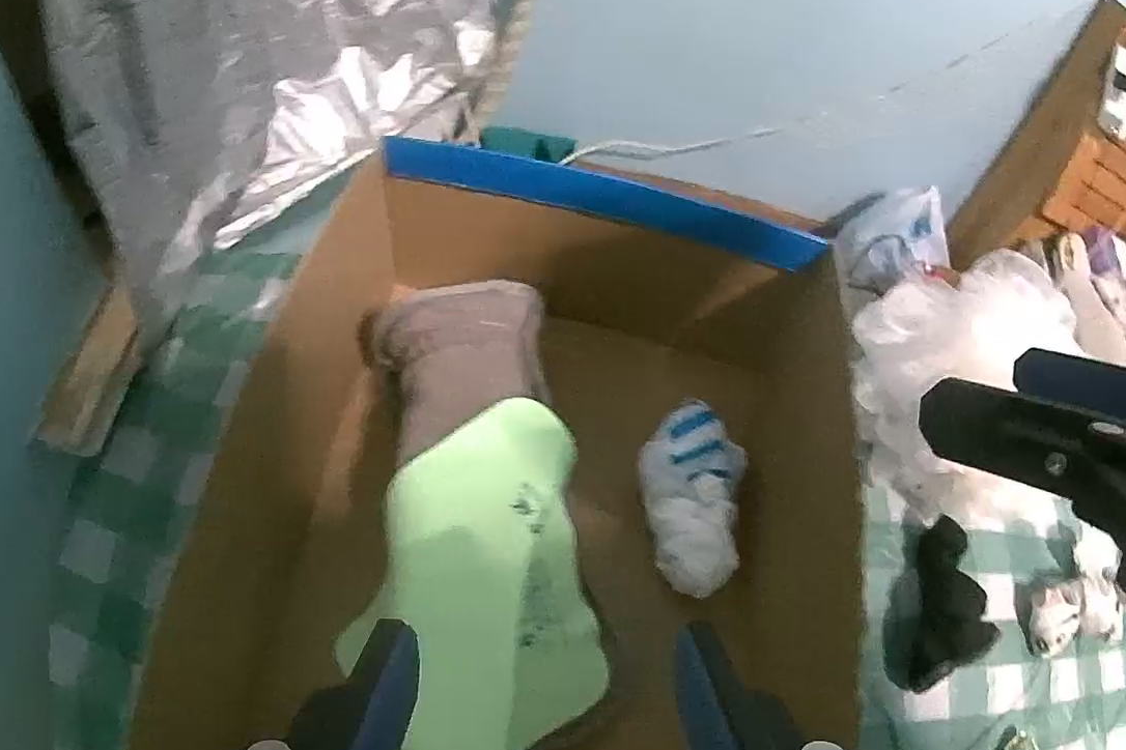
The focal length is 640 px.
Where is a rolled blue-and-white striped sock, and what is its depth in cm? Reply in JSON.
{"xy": [697, 497], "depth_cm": 27.5}
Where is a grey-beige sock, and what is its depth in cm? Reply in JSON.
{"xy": [463, 352], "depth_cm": 26.2}
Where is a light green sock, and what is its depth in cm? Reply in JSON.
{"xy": [495, 580], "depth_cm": 21.8}
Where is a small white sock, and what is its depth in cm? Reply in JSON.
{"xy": [1065, 611], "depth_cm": 29.2}
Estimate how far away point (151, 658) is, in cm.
16.2
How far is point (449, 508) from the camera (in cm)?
22.9
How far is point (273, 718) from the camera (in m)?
0.255
